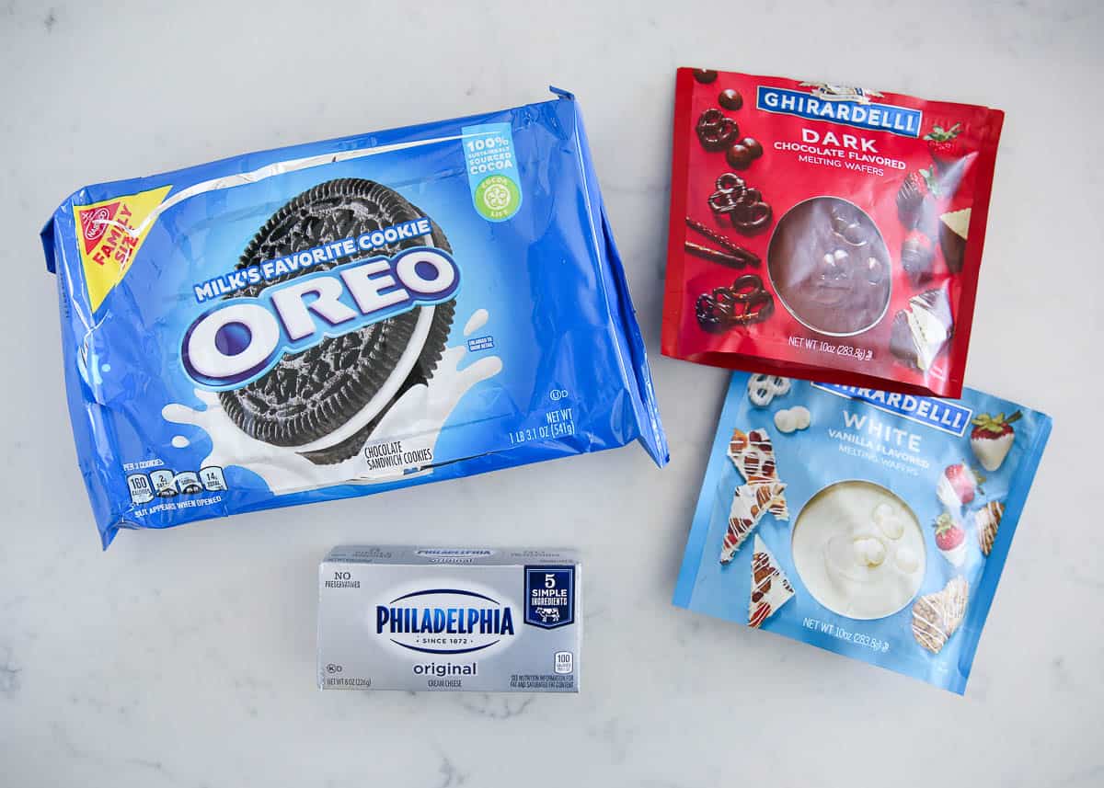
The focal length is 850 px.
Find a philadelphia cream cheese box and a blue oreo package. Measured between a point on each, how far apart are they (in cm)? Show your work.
Philadelphia cream cheese box: at (448, 621), depth ≈ 40.8 cm
Blue oreo package: at (347, 320), depth ≈ 38.4 cm
Gap across the image ≈ 14.9 cm
Depth gap = 40.8 - 38.4 = 2.4 cm
Distance = sqrt(gap across the image^2 + depth gap^2) = sqrt(14.9^2 + 2.4^2) = 15.1 cm
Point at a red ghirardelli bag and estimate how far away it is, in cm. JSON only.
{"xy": [824, 231], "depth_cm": 41.0}
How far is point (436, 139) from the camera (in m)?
0.387
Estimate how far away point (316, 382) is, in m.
0.386
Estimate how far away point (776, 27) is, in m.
0.424
